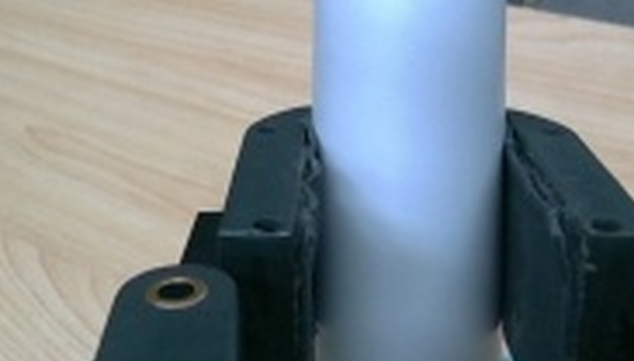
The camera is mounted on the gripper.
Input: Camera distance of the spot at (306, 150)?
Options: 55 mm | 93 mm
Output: 93 mm
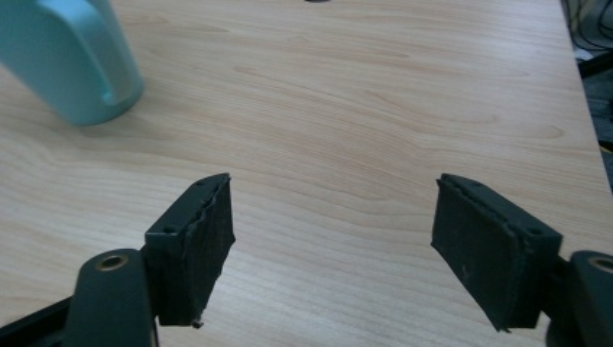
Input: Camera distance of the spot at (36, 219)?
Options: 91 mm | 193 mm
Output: 193 mm
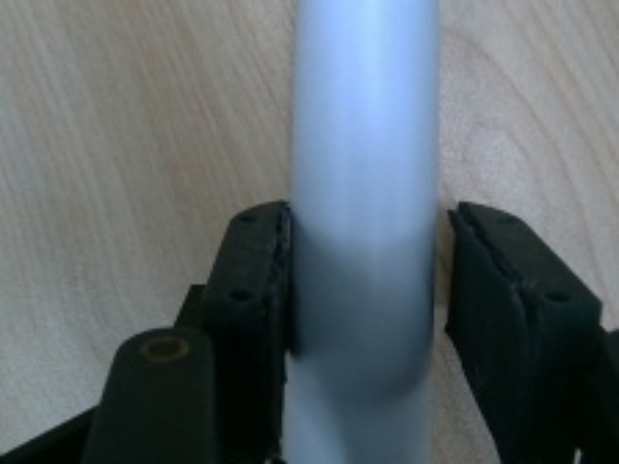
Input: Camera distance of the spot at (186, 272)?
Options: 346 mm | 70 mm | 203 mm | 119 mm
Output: 119 mm
